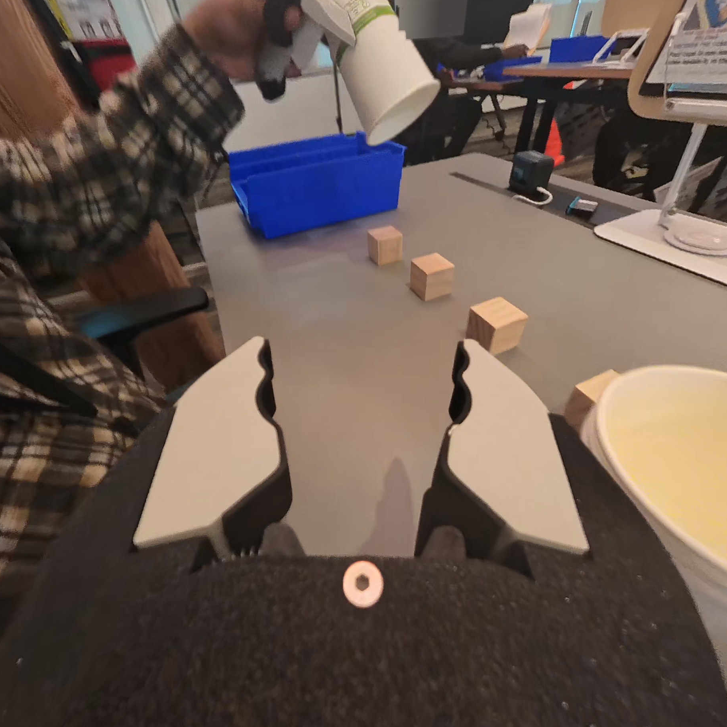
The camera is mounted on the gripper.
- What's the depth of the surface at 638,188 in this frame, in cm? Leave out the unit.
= 228.8
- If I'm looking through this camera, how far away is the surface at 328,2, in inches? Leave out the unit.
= 11.1
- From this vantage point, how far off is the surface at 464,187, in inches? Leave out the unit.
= 27.2
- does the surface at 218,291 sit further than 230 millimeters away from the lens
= yep
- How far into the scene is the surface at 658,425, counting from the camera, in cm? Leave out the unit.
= 14.5
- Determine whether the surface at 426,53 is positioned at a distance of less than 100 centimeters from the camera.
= nope
